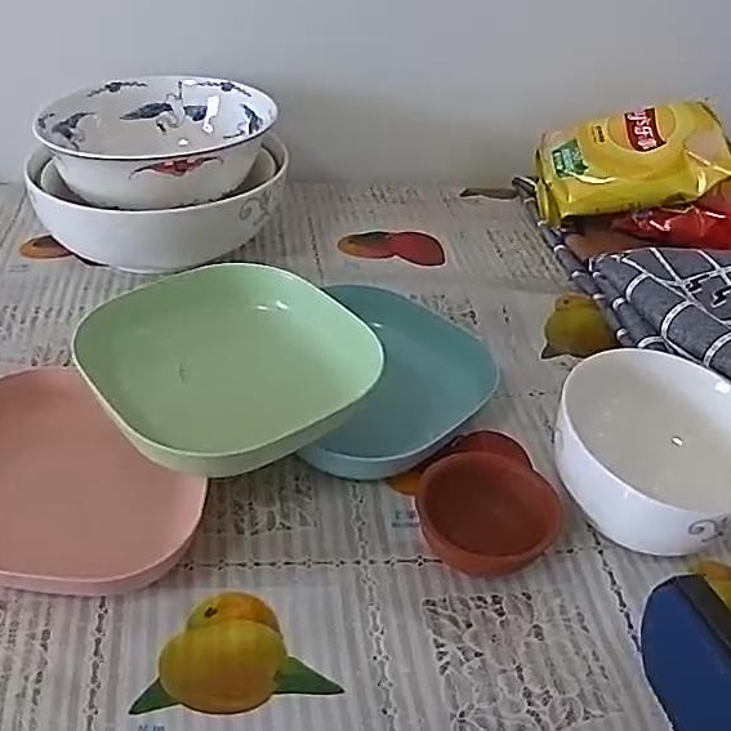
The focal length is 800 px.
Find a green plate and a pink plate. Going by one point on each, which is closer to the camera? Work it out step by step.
Green plate: at (222, 369), depth ≈ 42.7 cm
Pink plate: at (36, 497), depth ≈ 37.8 cm
Compare the depths: 37.8 < 42.7
Closer: pink plate
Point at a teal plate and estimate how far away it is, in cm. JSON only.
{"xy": [437, 380], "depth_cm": 47.4}
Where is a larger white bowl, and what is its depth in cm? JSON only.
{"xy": [143, 241], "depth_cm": 51.3}
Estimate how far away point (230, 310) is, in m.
0.455
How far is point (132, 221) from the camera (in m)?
0.496
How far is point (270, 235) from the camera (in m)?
0.621
